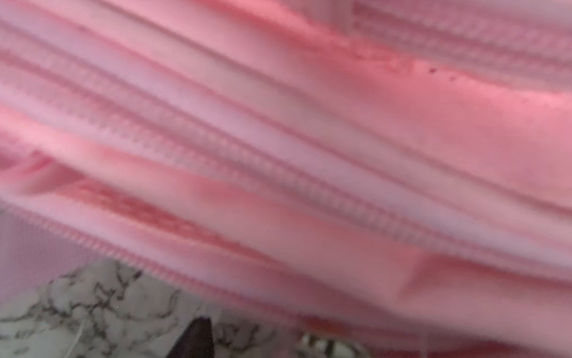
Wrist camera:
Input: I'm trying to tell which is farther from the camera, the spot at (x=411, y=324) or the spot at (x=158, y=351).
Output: The spot at (x=158, y=351).
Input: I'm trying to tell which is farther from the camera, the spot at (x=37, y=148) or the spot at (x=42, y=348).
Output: The spot at (x=42, y=348).
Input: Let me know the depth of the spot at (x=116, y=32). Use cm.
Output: 7.1 cm.
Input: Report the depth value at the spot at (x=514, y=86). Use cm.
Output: 6.3 cm.
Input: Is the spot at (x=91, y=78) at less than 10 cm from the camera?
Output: Yes.
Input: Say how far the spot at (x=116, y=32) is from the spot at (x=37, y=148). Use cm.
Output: 2.9 cm.
